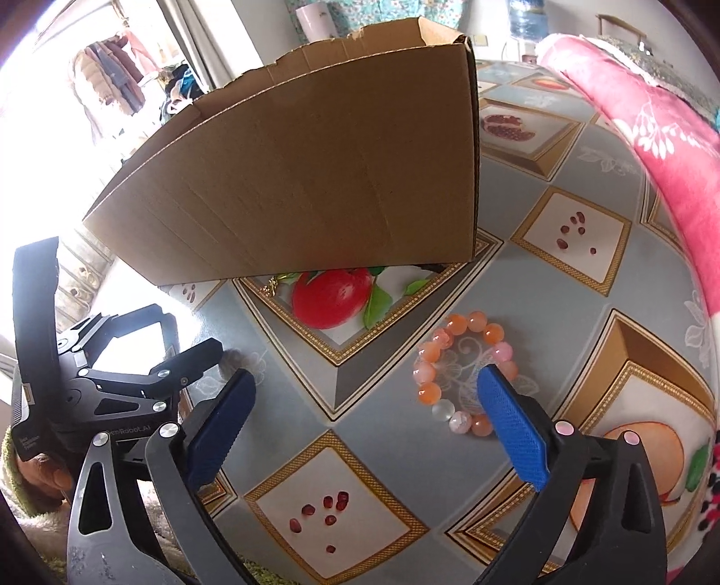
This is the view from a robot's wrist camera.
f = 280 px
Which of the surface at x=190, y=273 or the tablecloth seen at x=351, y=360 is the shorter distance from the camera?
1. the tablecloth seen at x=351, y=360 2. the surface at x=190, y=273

1

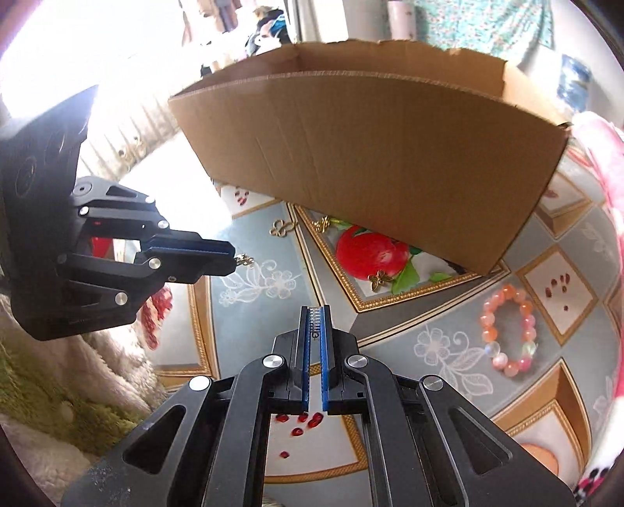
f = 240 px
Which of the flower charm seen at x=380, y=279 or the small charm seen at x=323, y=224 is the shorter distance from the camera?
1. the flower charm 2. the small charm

1

